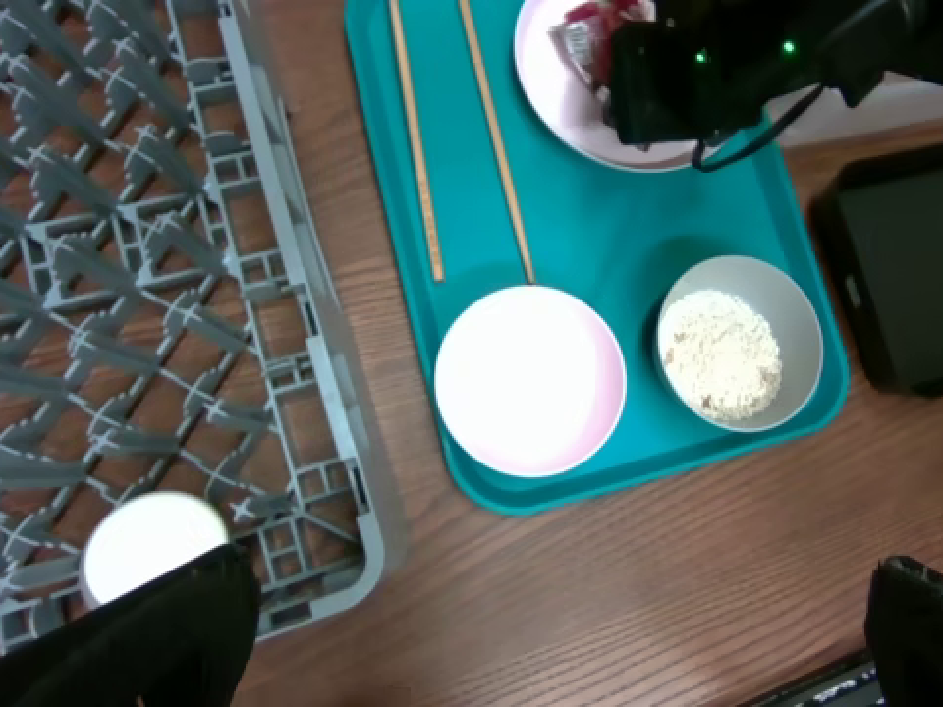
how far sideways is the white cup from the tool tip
18.8 cm to the left, approximately.
